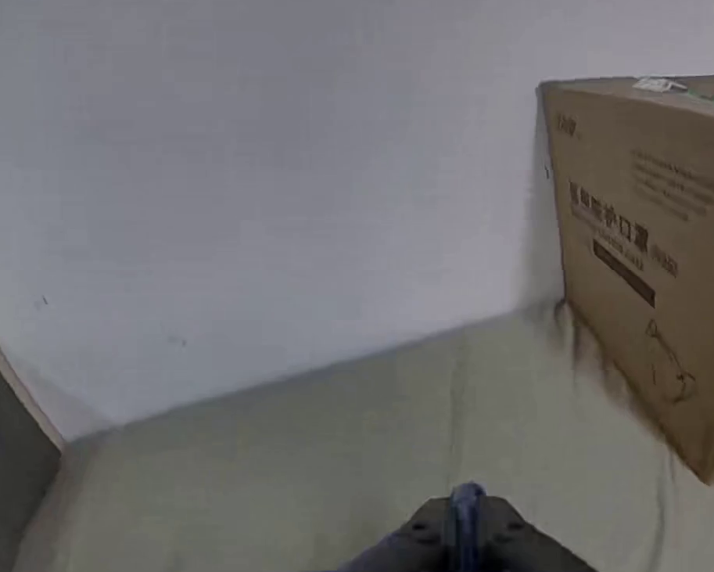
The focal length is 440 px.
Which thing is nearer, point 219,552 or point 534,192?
point 219,552

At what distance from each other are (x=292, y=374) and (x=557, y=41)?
3.083ft

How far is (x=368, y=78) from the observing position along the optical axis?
2.594ft

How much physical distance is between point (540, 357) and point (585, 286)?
0.177 metres

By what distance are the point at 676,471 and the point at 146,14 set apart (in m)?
1.210

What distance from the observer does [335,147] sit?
0.848 metres

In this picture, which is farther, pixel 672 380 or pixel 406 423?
pixel 406 423

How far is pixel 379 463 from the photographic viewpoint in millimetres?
720

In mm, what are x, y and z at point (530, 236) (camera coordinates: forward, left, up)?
(926, -379, 114)

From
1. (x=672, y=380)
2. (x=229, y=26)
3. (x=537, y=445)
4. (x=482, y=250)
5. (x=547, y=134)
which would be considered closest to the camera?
(x=672, y=380)

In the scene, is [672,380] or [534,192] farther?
[534,192]

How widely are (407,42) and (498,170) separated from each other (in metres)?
0.318

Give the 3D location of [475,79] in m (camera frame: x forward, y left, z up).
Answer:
(0.786, -0.211, 0.406)

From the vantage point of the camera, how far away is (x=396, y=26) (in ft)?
2.444

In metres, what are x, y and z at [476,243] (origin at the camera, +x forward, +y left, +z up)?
(0.934, -0.256, 0.094)

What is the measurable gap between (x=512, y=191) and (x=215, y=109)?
0.626 meters

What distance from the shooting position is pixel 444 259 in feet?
3.118

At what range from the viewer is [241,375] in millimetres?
1067

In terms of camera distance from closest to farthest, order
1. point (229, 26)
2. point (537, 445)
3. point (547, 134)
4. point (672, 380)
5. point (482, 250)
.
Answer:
1. point (672, 380)
2. point (537, 445)
3. point (229, 26)
4. point (547, 134)
5. point (482, 250)

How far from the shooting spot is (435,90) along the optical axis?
798 millimetres

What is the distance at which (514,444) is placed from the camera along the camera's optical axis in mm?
654

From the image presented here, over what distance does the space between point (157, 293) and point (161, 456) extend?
0.367 metres

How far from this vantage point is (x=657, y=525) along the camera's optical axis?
0.432 metres
